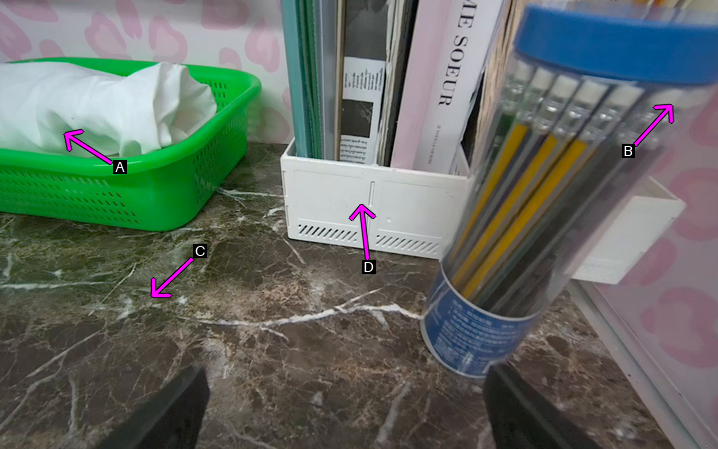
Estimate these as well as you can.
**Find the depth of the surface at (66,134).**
8.9 inches

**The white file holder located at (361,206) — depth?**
10.5 inches

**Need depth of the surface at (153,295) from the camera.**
9.5 inches

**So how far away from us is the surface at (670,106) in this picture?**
3.9 inches

